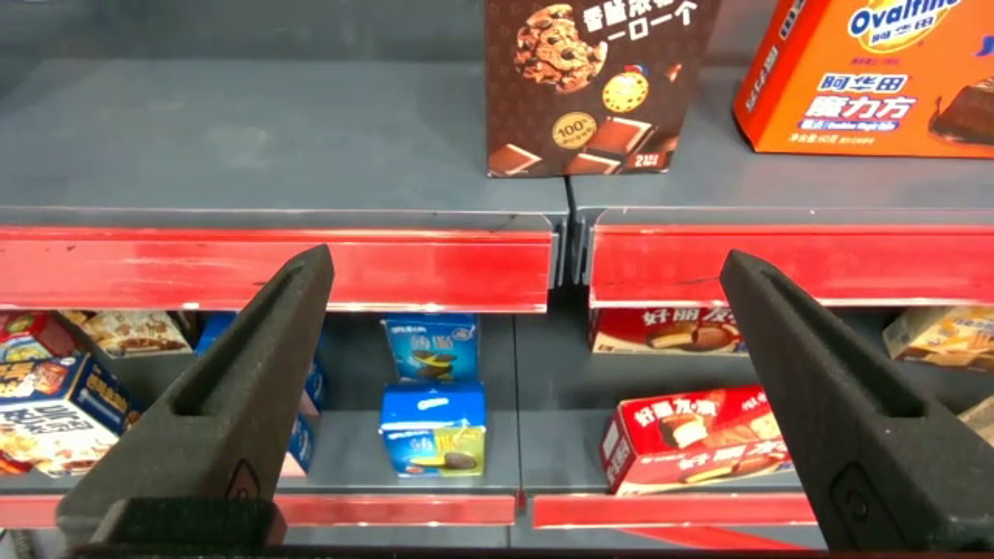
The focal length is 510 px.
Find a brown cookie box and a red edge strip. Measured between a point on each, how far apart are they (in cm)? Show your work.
Brown cookie box: at (592, 61), depth: about 19.6 cm
Red edge strip: at (308, 510), depth: about 50.6 cm
Offset in the image plane: about 38.8 cm
Depth offset = 50.6 - 19.6 = 31.0 cm
Distance = sqrt(offset in the image plane^2 + depth offset^2) = sqrt(38.8^2 + 31.0^2) = 49.7 cm
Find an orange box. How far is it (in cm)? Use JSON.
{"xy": [867, 84], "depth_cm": 21.9}
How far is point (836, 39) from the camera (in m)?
0.205
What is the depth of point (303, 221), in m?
0.228
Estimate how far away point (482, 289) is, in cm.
23.4
